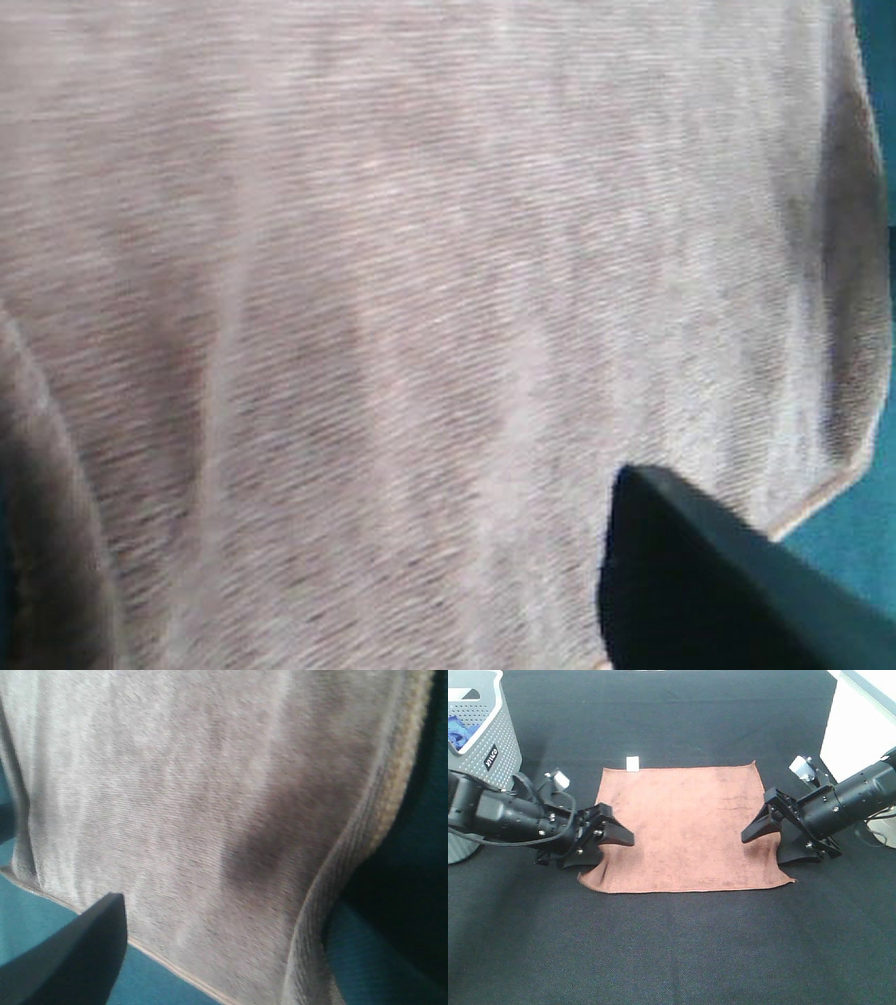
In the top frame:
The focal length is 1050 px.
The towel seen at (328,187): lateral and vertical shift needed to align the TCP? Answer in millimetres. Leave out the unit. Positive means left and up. (-5, 25)
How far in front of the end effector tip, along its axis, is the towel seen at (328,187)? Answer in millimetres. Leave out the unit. 60
